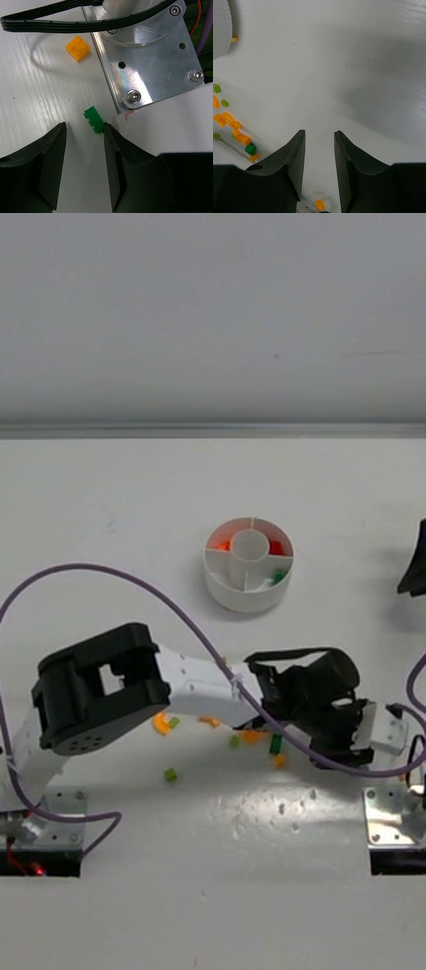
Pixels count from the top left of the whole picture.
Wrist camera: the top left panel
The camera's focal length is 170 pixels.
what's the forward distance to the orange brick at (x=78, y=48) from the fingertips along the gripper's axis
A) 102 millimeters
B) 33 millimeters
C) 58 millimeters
C
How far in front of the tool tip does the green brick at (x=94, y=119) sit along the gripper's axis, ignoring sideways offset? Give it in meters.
0.010 meters
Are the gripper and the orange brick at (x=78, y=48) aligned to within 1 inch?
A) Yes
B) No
B
